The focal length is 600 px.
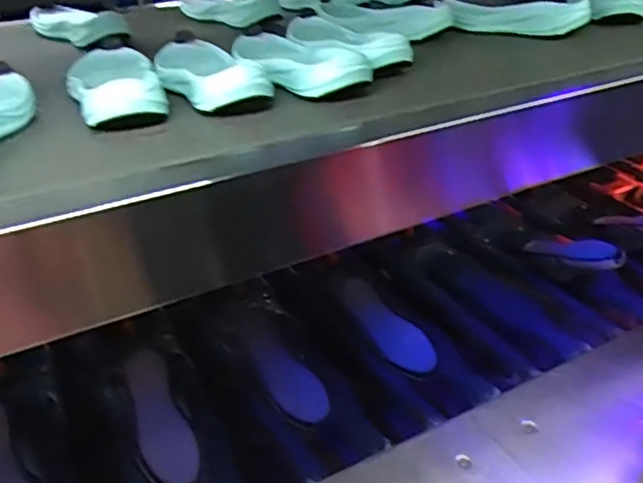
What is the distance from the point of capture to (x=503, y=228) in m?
1.262

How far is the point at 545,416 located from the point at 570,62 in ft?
1.640

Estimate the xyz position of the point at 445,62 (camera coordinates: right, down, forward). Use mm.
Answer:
(171, -246, 825)

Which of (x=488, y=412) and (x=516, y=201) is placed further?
(x=516, y=201)

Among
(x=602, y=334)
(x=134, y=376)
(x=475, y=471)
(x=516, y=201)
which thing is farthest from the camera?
(x=516, y=201)

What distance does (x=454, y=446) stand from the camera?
0.750 meters

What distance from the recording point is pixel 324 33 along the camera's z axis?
78.4 cm

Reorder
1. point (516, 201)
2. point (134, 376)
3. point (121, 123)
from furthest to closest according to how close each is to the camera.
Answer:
point (516, 201) > point (134, 376) > point (121, 123)

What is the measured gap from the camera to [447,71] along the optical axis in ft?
2.719

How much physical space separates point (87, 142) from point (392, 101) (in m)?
0.325

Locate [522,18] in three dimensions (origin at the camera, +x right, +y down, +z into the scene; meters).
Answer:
(0.273, -0.302, 0.811)

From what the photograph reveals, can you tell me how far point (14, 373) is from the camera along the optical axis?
0.945 m

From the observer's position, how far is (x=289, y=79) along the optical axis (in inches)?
23.77

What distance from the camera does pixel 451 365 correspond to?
100.2 cm

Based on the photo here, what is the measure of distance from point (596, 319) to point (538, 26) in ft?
1.731

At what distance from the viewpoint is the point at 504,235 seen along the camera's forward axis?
1.250m

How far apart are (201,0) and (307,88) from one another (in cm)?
55.0

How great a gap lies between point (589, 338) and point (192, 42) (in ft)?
2.737

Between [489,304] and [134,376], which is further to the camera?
[489,304]

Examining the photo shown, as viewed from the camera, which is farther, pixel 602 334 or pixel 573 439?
pixel 602 334

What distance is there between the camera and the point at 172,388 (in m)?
0.836

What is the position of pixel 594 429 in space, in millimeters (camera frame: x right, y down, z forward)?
(352, 242, 773)

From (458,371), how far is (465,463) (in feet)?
0.916
